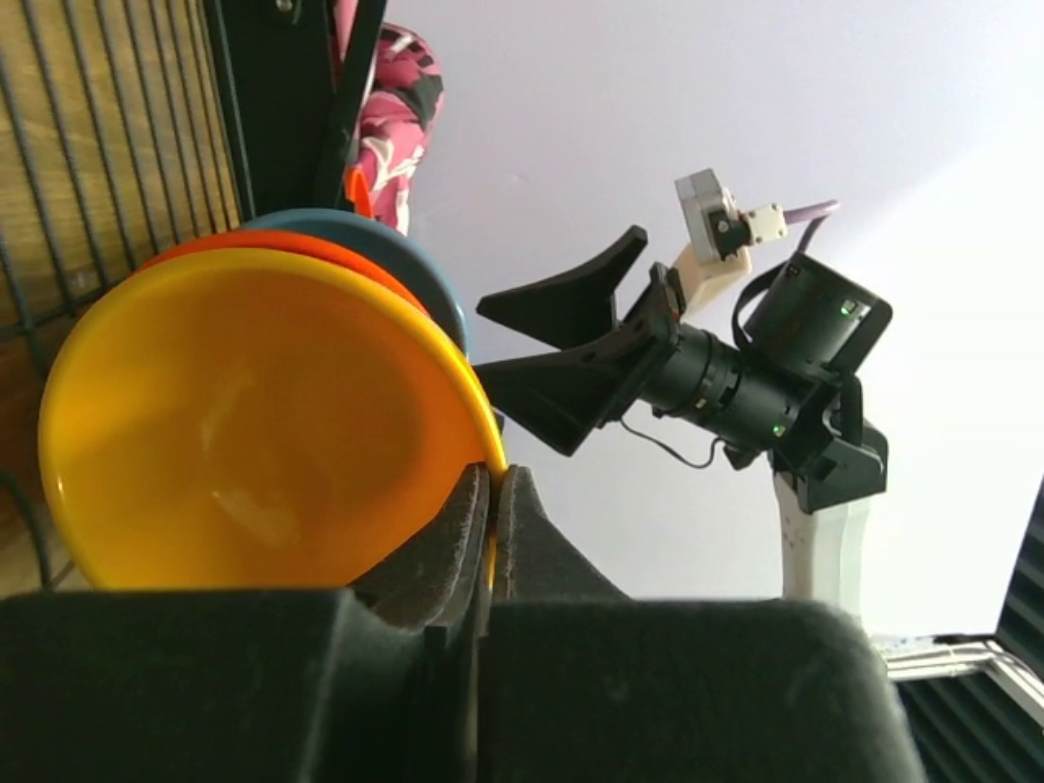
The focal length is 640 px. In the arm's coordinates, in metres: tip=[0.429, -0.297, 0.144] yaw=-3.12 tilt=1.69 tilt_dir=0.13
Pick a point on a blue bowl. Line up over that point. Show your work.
Blue bowl: at (367, 237)
Where the gripper would land: (107, 517)
Error right in the picture: about -0.134 m (as if seen from straight overhead; perspective puts the point's pixel right of the landing spot)
Error up in the picture: about 0.010 m
Picture right, in the arm's axes = (cos(yaw), sin(yaw)) = (cos(-3.12), sin(-3.12)) = (-1.000, -0.022)
Picture up, in the arm's axes = (-sin(yaw), cos(yaw)) = (0.022, -1.000)
Move = error right * picture right + error up * picture up = -0.134 * (-1.000, -0.022) + 0.010 * (0.022, -1.000) = (0.134, -0.007) m
Target = tip + move = (0.429, -0.297) + (0.134, -0.007) = (0.563, -0.304) m
Distance to move = sqrt(0.134^2 + (-0.007)^2) = 0.134 m
Lined up before the move (within 0.02 m)? 0.134 >= 0.02, so no
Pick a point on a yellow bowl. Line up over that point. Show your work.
Yellow bowl: at (258, 420)
Where the gripper would land: (107, 517)
Error right in the picture: about -0.032 m (as if seen from straight overhead; perspective puts the point's pixel right of the landing spot)
Error up in the picture: about 0.005 m
Picture right, in the arm's axes = (cos(yaw), sin(yaw)) = (cos(-3.12), sin(-3.12)) = (-1.000, -0.022)
Picture up, in the arm's axes = (-sin(yaw), cos(yaw)) = (0.022, -1.000)
Move = error right * picture right + error up * picture up = -0.032 * (-1.000, -0.022) + 0.005 * (0.022, -1.000) = (0.032, -0.004) m
Target = tip + move = (0.429, -0.297) + (0.032, -0.004) = (0.461, -0.301) m
Distance to move = sqrt(0.032^2 + (-0.004)^2) = 0.032 m
Lined up before the move (within 0.02 m)? 0.032 >= 0.02, so no
